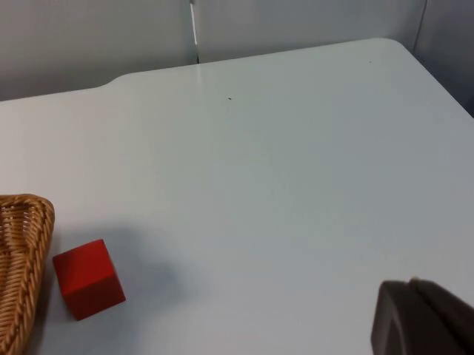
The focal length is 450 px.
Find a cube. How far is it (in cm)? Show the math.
Location: (87, 279)
Edges: (75, 248), (100, 311)
Apparent size = sqrt((100 - 75)^2 + (311 - 248)^2) = 68 px
Physical size ≈ 6.7 cm
Distance from the camera = focal length * physical size / apparent size = 450 * 6.7 / 68 = 44.3 cm
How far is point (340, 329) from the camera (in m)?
0.42
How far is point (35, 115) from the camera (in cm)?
69.8
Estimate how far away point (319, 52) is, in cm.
79.6
